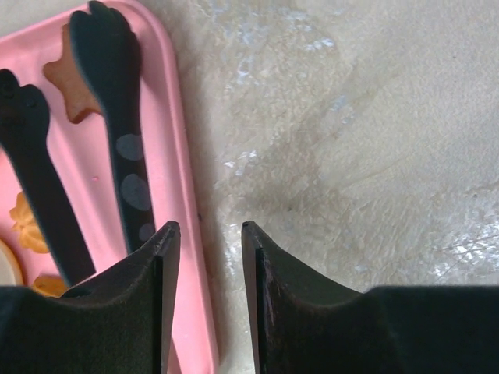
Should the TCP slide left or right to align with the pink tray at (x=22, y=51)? Left
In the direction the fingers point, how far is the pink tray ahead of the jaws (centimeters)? 10.8cm
